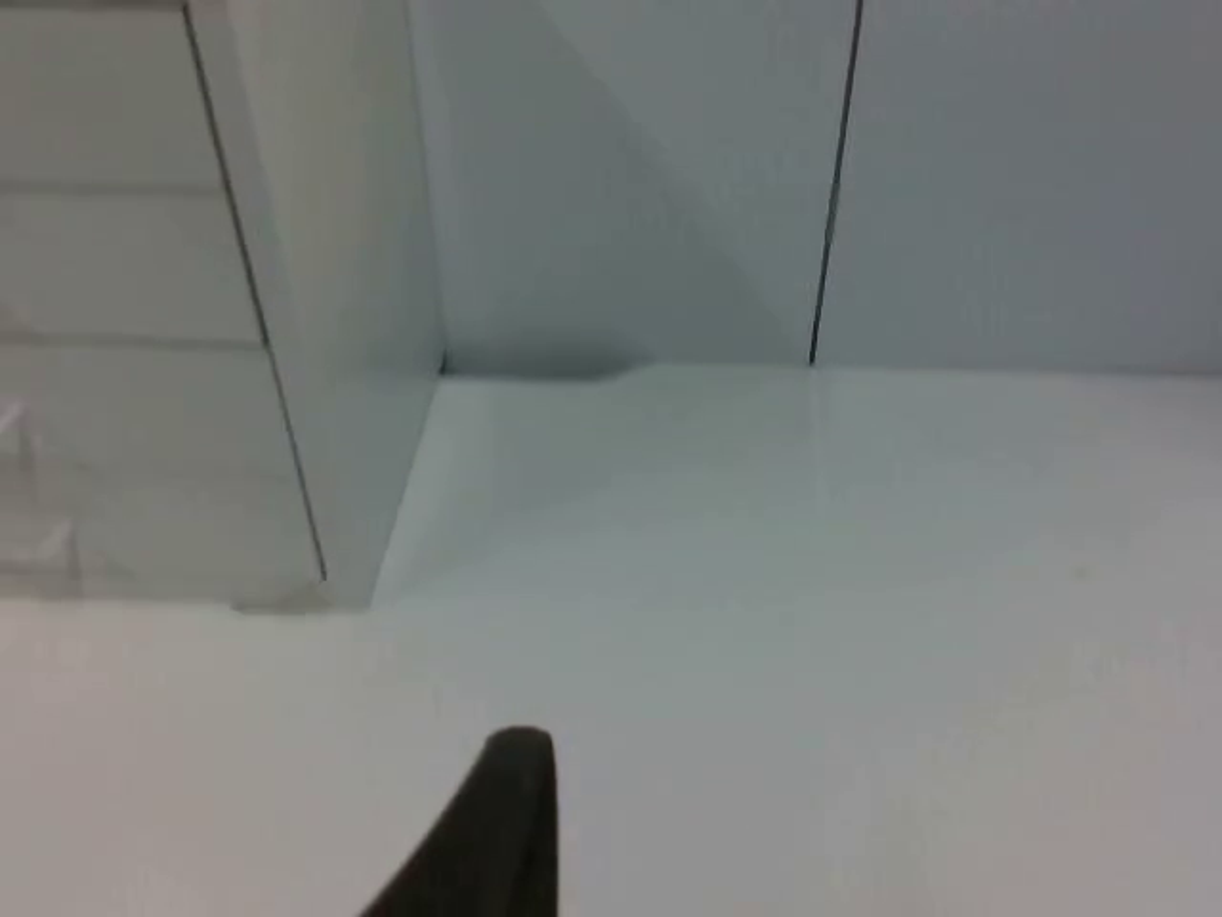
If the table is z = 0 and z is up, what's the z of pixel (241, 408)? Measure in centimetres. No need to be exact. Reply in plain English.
Its height is 14 cm.

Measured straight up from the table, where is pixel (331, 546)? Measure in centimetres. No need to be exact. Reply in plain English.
Its height is 5 cm.

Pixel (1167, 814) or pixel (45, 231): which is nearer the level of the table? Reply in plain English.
Pixel (1167, 814) is lower.

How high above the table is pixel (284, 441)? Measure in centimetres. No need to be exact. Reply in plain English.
Its height is 12 cm.

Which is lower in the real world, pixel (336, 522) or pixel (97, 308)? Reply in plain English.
It's pixel (336, 522).

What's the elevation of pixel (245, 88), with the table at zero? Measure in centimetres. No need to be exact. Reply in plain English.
It's 29 cm up.

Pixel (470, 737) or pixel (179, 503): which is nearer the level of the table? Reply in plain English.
Pixel (470, 737) is lower.

